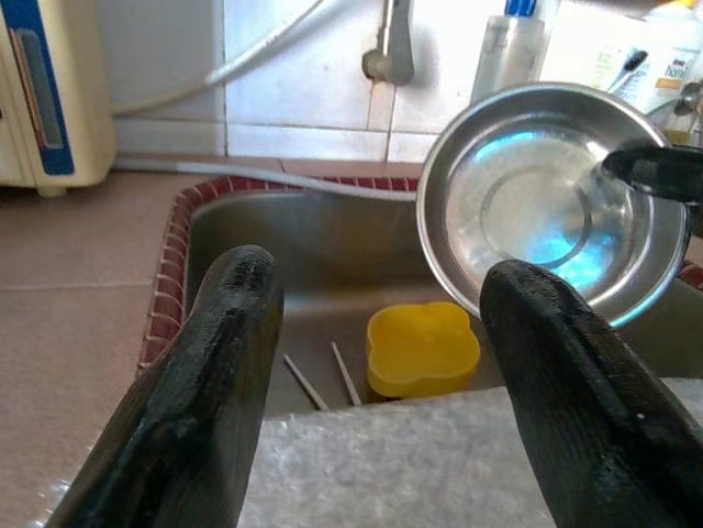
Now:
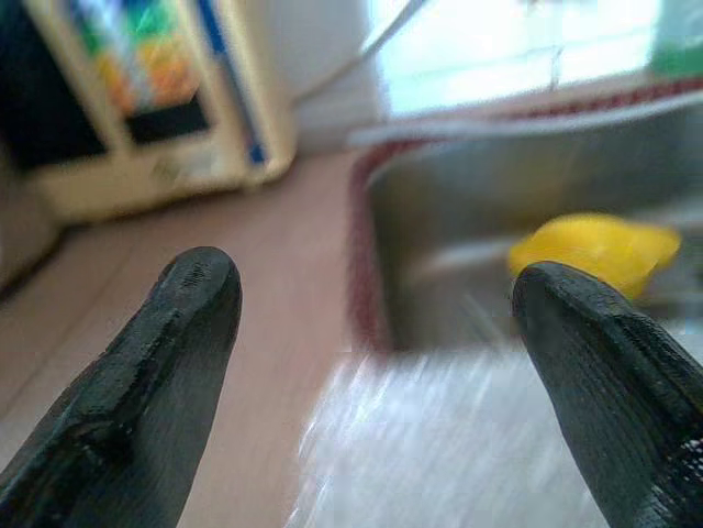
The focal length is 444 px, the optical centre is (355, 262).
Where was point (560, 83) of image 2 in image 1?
[390, 159]
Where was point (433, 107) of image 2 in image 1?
[273, 154]
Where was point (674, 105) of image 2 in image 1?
hidden
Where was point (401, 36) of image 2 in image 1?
[251, 79]
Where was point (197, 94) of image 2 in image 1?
out of view
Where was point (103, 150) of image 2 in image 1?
out of view
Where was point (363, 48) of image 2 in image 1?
[209, 78]
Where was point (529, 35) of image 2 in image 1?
[368, 112]
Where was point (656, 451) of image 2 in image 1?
on the gripper
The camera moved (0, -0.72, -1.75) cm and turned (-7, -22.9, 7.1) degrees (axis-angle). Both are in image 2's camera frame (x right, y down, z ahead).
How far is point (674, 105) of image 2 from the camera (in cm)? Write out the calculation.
Match in image 1: hidden, so can't triangulate
Depth ≈ 41.3 cm
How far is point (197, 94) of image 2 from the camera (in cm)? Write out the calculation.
Match in image 1: out of view, so can't triangulate
Depth ≈ 34.5 cm
